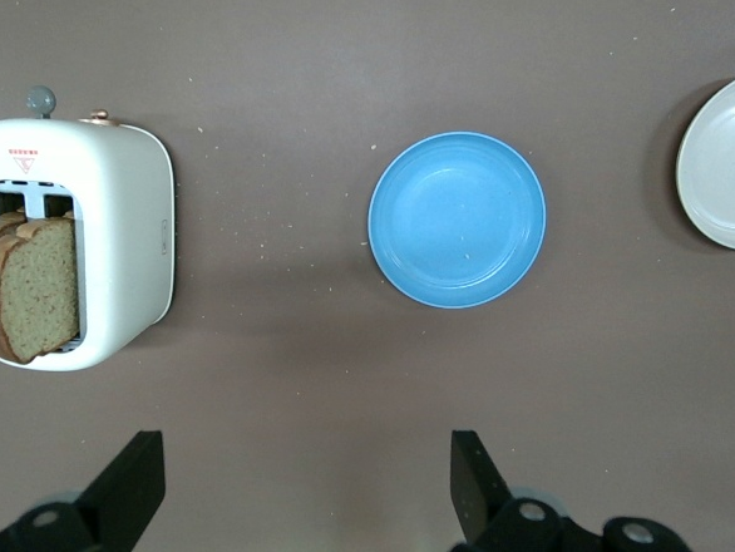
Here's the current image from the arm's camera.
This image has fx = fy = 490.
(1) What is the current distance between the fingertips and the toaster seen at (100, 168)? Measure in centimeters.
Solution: 33.7 cm
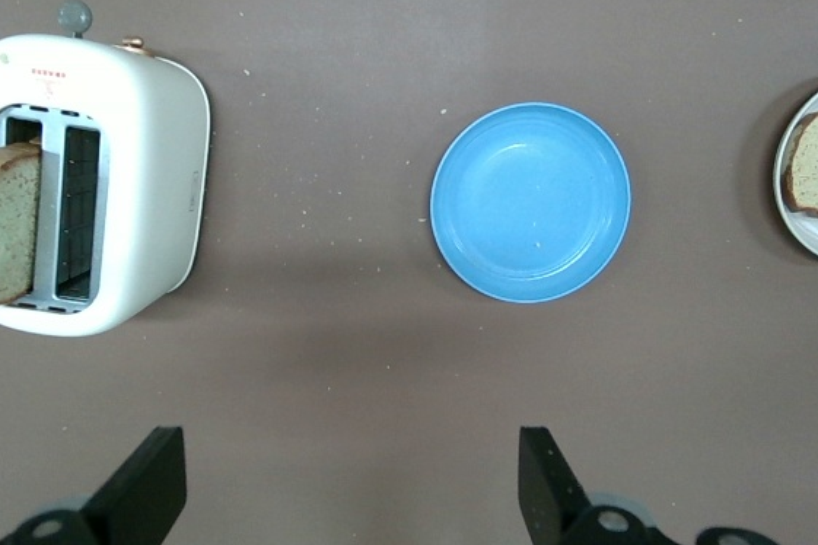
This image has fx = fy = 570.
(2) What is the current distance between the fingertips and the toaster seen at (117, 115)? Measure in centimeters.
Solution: 32.8 cm
